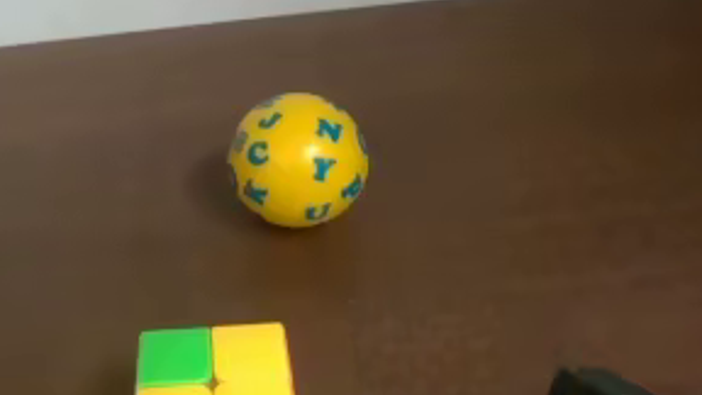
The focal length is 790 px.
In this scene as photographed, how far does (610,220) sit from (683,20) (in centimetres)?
26.4

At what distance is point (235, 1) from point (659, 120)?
0.999ft

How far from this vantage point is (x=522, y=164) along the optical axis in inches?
17.85

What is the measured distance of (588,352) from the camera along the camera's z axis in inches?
13.52

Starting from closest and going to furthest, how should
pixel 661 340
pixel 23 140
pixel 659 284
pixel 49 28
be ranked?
1. pixel 661 340
2. pixel 659 284
3. pixel 23 140
4. pixel 49 28

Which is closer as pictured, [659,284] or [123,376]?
[123,376]

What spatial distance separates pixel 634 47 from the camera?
57.2 centimetres

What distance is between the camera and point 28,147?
1.503ft

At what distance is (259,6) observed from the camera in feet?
2.008

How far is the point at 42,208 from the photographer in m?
0.408

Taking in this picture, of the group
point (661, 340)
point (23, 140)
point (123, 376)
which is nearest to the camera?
point (123, 376)

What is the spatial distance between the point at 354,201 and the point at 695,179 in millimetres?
172

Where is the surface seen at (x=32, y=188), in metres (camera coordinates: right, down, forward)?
(-0.178, -0.003, 0.422)

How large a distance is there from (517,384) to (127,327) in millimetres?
159

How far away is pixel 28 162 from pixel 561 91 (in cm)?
33.1

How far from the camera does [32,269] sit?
1.210 ft

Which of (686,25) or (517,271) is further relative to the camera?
(686,25)

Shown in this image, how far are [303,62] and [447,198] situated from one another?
0.586ft

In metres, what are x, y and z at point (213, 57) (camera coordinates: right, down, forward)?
(-0.100, -0.101, 0.563)

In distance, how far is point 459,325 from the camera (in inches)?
13.87

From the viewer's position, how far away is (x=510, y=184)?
438 mm

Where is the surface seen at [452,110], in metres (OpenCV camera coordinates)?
(0.059, -0.054, 0.500)

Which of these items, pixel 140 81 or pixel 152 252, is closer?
pixel 152 252
